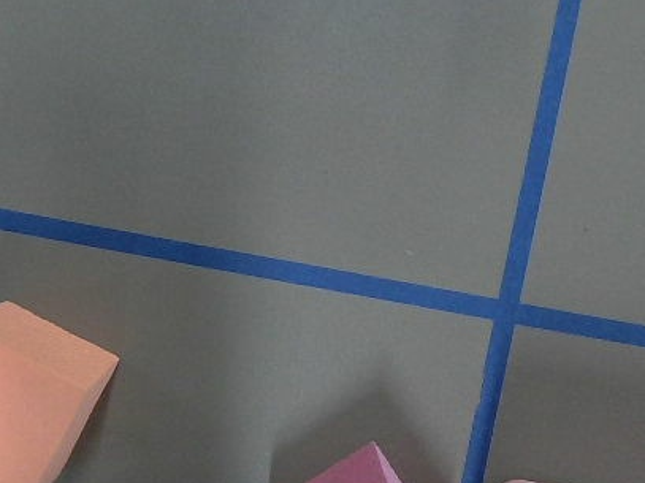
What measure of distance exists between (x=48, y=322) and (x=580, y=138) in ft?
0.85

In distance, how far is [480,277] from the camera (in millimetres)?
343

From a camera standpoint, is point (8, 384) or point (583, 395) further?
point (583, 395)

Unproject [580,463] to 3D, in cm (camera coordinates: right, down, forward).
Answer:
(12.0, 10.3, 35.3)

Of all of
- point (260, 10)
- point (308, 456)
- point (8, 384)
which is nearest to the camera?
point (8, 384)

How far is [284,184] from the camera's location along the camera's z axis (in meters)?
0.33

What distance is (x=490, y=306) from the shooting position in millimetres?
345

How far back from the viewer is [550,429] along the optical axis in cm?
35.1

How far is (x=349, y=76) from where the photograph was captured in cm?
33.1

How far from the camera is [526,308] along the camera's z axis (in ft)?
1.13

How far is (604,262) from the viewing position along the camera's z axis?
0.34 meters

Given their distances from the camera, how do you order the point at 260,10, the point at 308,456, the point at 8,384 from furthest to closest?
the point at 308,456 > the point at 260,10 > the point at 8,384

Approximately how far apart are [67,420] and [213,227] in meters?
0.10

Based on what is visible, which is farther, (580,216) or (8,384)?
(580,216)

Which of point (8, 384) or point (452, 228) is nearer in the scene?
point (8, 384)

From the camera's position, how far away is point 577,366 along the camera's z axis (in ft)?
1.15

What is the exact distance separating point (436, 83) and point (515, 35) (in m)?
0.04

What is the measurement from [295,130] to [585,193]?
0.445ft

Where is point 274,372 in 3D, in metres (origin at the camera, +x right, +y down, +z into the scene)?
(-0.022, 0.061, 0.343)

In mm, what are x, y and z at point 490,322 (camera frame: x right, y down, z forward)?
(77, 37, 345)

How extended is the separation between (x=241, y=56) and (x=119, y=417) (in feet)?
0.58

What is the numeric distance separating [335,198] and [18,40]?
0.16 meters

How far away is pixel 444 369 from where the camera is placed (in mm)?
346
